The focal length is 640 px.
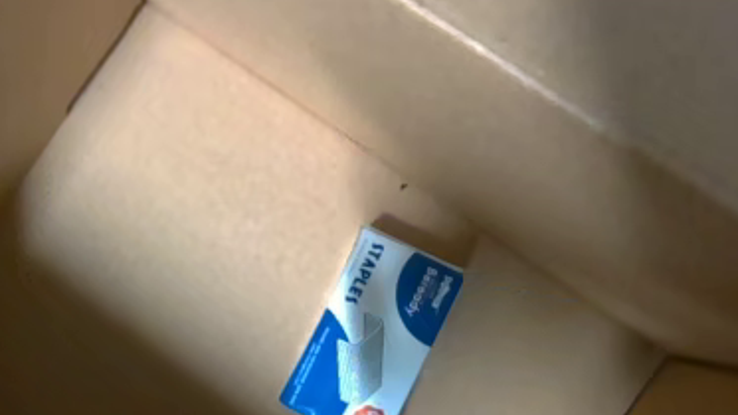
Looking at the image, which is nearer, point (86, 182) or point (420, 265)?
point (420, 265)

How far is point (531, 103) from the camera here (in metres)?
0.092

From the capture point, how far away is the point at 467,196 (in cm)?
15.9

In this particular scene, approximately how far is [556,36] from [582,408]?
119mm

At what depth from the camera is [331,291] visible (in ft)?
0.588

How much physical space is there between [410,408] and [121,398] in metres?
0.083

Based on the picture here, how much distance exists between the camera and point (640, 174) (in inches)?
3.60

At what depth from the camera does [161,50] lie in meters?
0.190

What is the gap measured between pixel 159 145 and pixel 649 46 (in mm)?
138

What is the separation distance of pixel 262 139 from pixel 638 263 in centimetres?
10.7

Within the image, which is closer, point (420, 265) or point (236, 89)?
point (420, 265)

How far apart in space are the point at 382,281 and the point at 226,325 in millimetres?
49

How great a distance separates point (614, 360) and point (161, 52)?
15.6 cm

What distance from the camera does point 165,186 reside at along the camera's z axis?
0.606ft

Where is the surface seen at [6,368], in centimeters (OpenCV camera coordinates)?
(-10.7, 4.7, 17.9)

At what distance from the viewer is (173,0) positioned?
6.52 inches

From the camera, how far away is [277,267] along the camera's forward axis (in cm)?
18.1

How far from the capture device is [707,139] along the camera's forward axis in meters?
0.087

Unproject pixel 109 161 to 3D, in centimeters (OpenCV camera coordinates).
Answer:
(-7.7, -1.4, 18.7)

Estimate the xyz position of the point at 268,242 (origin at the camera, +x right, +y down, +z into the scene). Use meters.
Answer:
(-0.029, 0.010, 0.182)
